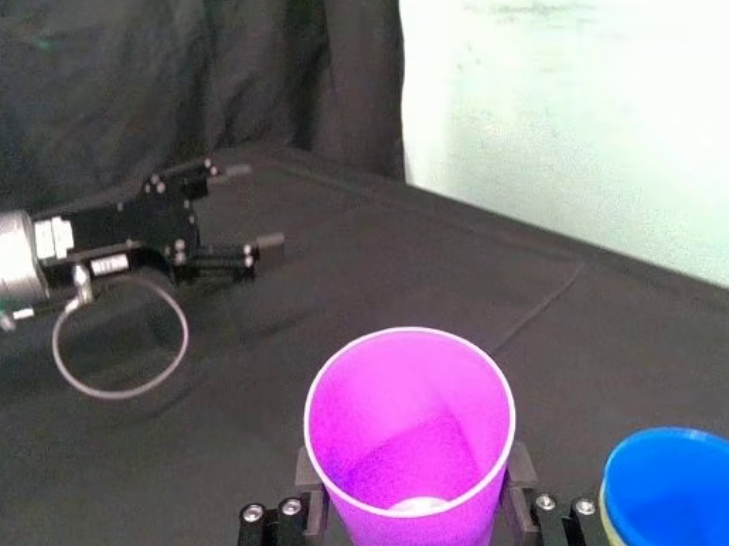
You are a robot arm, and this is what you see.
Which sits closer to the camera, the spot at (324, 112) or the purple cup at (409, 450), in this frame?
the purple cup at (409, 450)
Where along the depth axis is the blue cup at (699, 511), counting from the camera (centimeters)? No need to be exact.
23 cm
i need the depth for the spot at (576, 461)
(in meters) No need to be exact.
0.32 m
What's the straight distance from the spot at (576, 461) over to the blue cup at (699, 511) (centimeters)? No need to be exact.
10 cm
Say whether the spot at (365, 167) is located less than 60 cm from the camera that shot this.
no
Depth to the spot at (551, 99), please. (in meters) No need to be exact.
0.79 m
